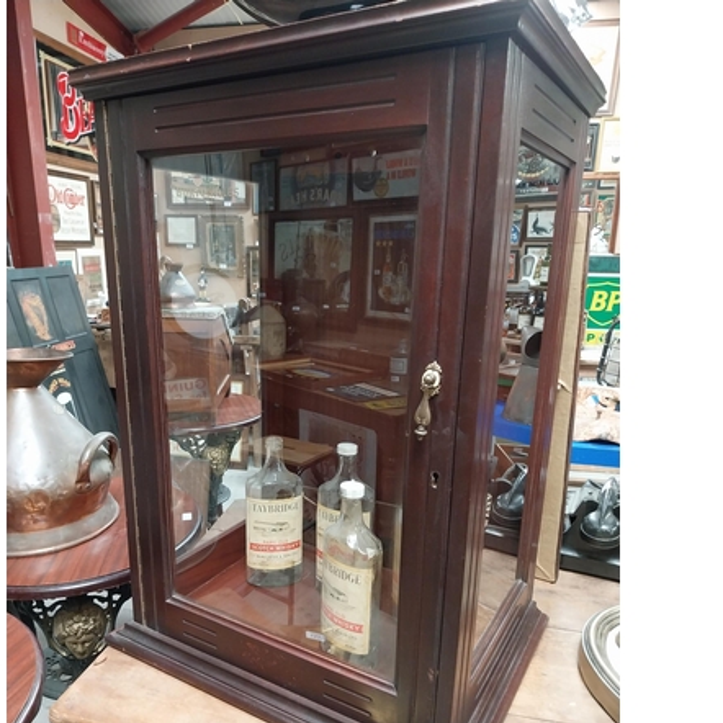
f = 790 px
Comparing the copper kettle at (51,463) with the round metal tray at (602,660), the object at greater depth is the copper kettle.
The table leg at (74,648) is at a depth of 1.57 m.
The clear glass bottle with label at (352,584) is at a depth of 1.08 m.
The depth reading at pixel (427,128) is 0.86 m.
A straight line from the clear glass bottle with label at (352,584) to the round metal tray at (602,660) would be 0.38 m long.
